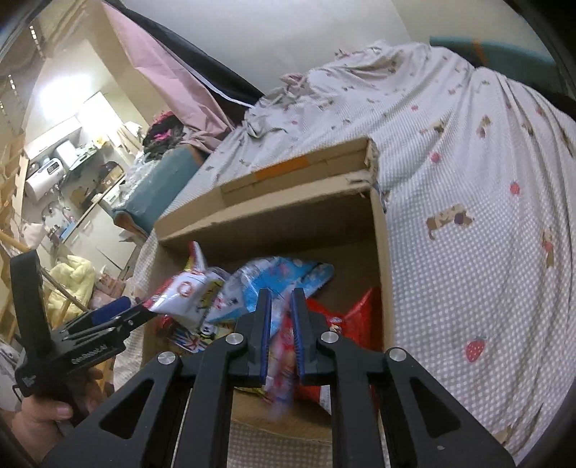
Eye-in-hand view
Tell me whether the spot @ (x=282, y=364) is closer to the camera than the point at (x=360, y=341).
=> Nope
The point at (x=268, y=177) is how far from the camera? (in centimetres)
=> The point at (x=268, y=177) sits about 37.4 cm away.
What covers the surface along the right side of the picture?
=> It is a pale, wrinkled cloth with a small scattered print.
Tell me the distance between the camera and the point at (x=331, y=288). (in centimetres)
=> Somewhere near 23.8 cm.
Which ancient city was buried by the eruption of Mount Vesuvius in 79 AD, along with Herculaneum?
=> Pompeii
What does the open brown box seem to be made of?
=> cardboard
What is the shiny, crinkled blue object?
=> a blue packet
